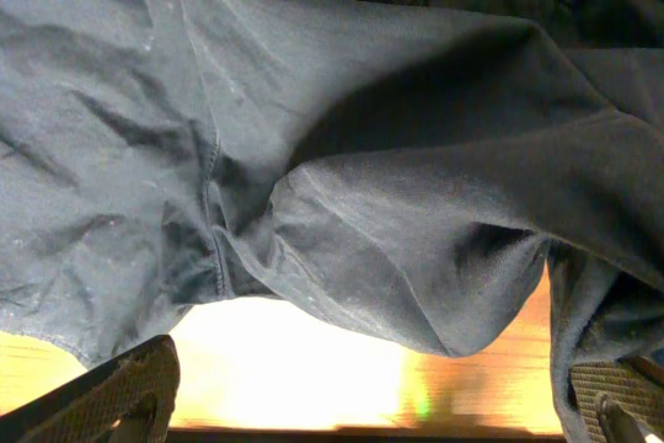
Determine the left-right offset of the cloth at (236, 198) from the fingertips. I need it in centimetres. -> Left: 7.9 cm.
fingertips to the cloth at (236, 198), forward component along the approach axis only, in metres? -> Approx. 0.144 m.
